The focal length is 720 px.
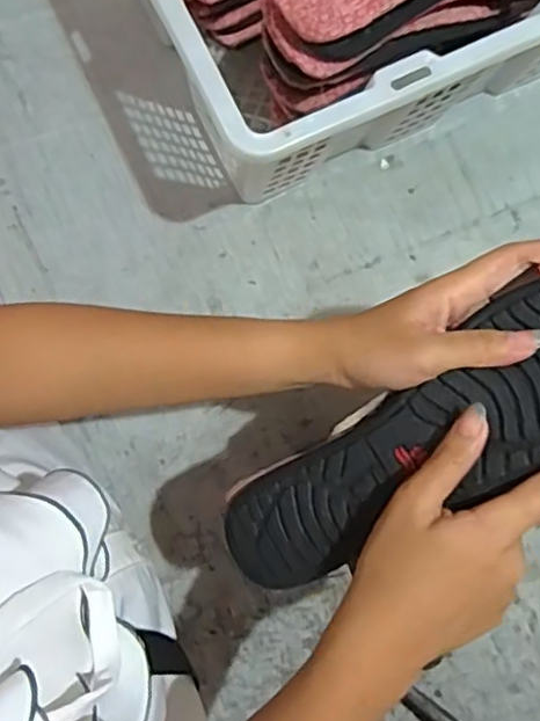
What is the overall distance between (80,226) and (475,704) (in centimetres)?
46.4

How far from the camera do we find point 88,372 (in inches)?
14.98

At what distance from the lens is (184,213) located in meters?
0.577

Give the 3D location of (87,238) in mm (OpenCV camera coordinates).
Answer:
(-148, -99, 563)

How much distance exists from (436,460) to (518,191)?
0.339 meters

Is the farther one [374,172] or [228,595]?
[374,172]

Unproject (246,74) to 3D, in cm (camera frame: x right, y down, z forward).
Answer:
(-2.2, -24.4, 60.2)

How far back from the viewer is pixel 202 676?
1.709 feet

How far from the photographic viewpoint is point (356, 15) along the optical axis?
432 mm

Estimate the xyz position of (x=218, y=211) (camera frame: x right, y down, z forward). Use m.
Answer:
(-0.044, -0.122, 0.579)

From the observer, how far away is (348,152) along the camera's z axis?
595mm

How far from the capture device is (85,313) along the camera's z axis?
1.261ft

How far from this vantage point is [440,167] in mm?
605

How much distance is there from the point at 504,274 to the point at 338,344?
8.9 centimetres

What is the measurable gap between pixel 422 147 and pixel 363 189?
64 millimetres

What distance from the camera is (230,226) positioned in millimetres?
579

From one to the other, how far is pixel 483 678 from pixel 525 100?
464mm

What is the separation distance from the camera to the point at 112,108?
1.932 feet

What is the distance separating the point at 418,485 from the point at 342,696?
100 mm
